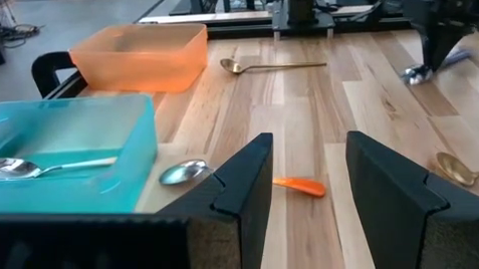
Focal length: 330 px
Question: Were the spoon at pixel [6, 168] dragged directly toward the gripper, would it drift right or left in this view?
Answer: right

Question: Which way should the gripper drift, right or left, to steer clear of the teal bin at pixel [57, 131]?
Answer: right

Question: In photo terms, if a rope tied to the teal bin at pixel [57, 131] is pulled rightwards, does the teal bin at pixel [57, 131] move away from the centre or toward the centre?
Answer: toward the centre

